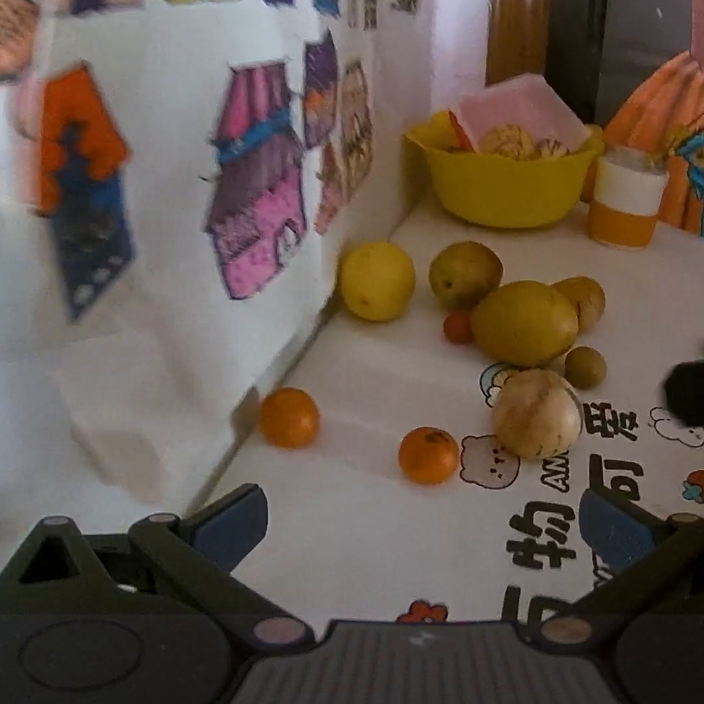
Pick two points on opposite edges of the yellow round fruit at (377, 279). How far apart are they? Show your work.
Actual size ≈ 5.7 cm
Edges: (377, 242), (377, 321)
Size in the image = 321 − 242 = 79 px
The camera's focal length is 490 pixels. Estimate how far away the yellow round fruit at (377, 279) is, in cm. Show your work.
Distance = focal length × actual size ÷ size in the image = 490 × 5.7 ÷ 79 = 35.4 cm
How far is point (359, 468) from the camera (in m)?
0.246
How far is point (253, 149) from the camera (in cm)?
19.7
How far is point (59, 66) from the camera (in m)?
0.091
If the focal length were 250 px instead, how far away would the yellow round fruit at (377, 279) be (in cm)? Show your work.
Distance = focal length × actual size ÷ size in the image = 250 × 5.7 ÷ 79 = 18.0 cm
